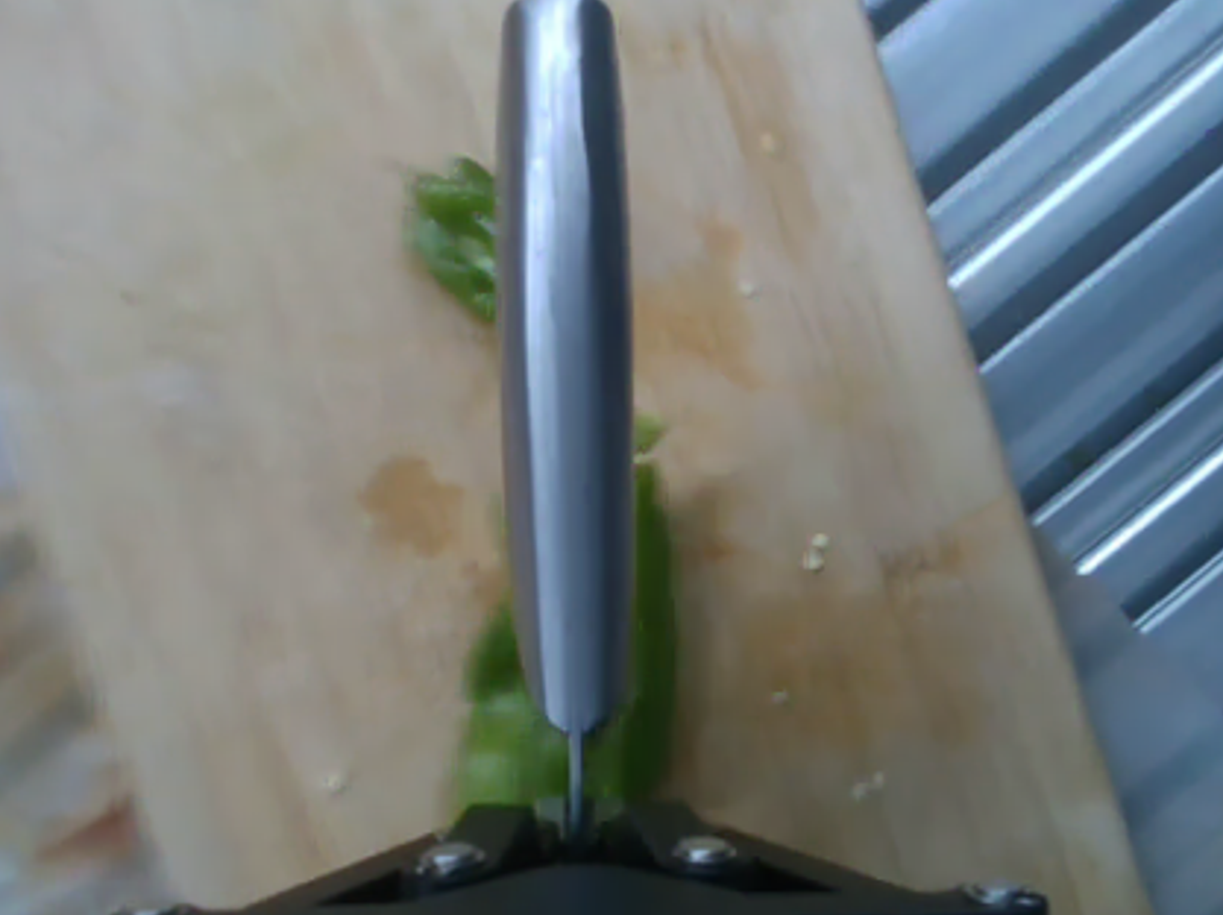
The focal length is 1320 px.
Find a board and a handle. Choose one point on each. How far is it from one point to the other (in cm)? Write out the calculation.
Board: pixel (168, 104), depth: about 32.3 cm
Handle: pixel (567, 324), depth: about 14.7 cm
Offset across the image: about 12.4 cm
Depth offset = 32.3 - 14.7 = 17.6 cm
Straight-line distance = sqrt(offset across the image^2 + depth offset^2) = sqrt(12.4^2 + 17.6^2) = 21.5 cm
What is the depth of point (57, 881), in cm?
35.2
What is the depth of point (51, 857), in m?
0.35
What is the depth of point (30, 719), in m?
0.35
